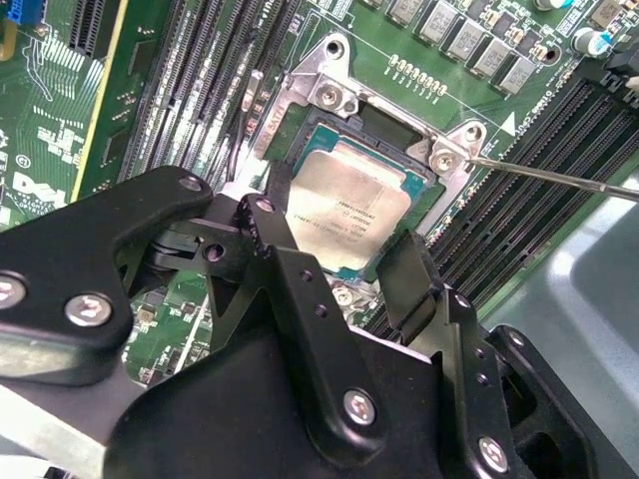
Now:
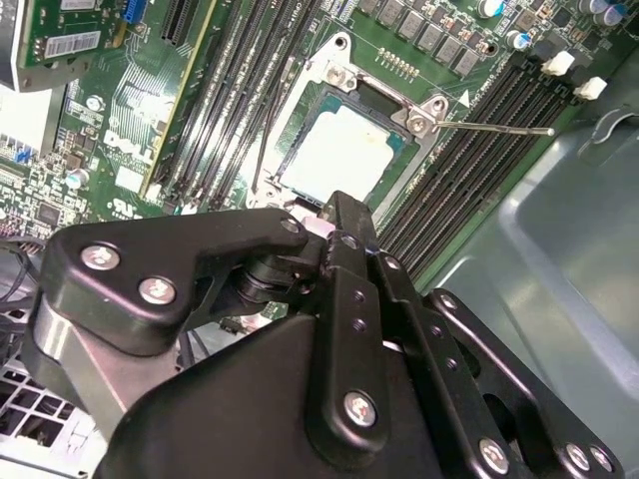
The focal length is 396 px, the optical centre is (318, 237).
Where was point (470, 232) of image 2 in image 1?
[508, 292]
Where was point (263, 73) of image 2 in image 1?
[224, 93]
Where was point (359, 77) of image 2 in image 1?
[363, 97]
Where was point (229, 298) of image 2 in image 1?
on the gripper
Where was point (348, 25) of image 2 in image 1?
[346, 23]
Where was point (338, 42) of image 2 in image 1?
[332, 48]
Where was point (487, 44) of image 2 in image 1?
[546, 48]
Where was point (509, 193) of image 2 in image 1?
[561, 244]
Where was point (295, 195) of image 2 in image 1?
hidden
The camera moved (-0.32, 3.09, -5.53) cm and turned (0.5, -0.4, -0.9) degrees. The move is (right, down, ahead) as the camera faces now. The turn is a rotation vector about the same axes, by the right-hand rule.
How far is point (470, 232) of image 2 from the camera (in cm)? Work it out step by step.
Match in image 1: (508, 292)
Lens distortion: small
Corrected for the turn = (508, 292) rotated by (-0.5, 0.4, 0.9) degrees = (511, 299)
Disparity in y = 299 - 232 = 67 px
Pixels from centre = 299 - 237 = 62 px
Depth = (focal length * move down - pixels from centre * move ahead) / disparity = (396 * 3.09 - 62 * (-5.53)) / 67 = (1223.64 - (-342.86)) / 67 = 1566.5 / 67 = 23.4 cm
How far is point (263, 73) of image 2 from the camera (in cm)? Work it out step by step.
Match in image 1: (224, 93)
Lens distortion: small
Corrected for the turn = (224, 93) rotated by (-0.5, 0.4, 0.9) degrees = (229, 96)
Disparity in x = 229 - 263 = -34 px
Pixels from centre = 229 - 318 = -89 px
Depth = (focal length * move right - pixels from centre * move ahead) / disparity = (396 * (-0.32) - (-89) * (-5.53)) / (-34) = (-126.72 - 492.17) / (-34) = -618.89 / (-34) = 18.2 cm
